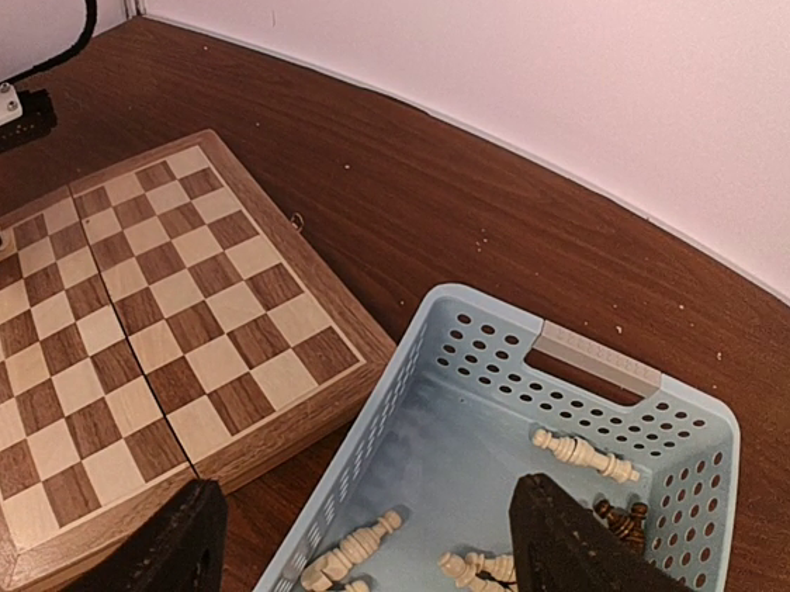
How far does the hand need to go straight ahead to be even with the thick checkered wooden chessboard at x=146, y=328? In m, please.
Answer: 0.176 meters
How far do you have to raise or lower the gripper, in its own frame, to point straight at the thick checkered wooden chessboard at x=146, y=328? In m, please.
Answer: down: 0.072 meters
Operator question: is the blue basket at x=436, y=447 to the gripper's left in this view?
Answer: nope
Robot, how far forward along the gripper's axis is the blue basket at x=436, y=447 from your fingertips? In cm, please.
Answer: 14.1 centimeters
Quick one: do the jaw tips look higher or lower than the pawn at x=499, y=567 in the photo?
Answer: higher
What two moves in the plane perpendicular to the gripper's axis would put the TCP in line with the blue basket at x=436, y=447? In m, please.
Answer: right: 0.044 meters / down: 0.134 meters
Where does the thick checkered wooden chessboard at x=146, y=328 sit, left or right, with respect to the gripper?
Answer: left
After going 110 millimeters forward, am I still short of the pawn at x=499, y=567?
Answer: nope
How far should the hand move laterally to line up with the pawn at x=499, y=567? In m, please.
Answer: right: 0.075 meters
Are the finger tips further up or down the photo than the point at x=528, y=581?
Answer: up
